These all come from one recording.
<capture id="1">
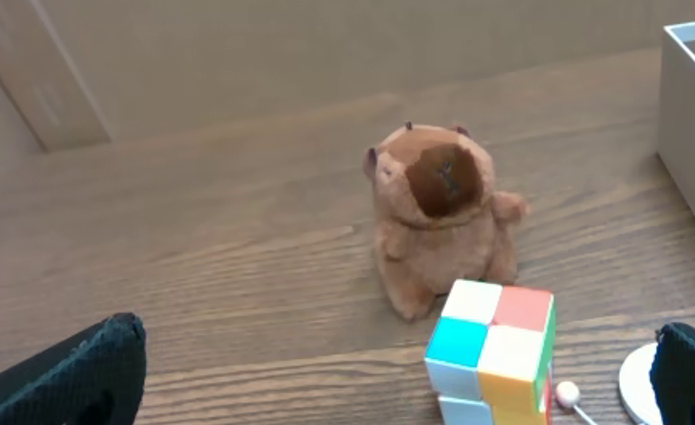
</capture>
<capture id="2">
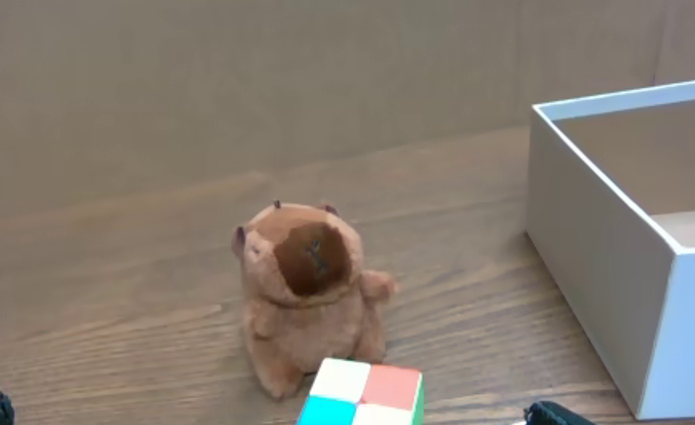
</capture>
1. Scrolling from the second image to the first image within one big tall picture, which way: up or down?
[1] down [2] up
1
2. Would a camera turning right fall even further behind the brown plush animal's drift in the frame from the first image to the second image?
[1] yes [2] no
1
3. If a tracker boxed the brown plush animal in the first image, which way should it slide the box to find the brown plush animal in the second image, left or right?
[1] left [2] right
1
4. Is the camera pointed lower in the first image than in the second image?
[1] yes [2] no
1
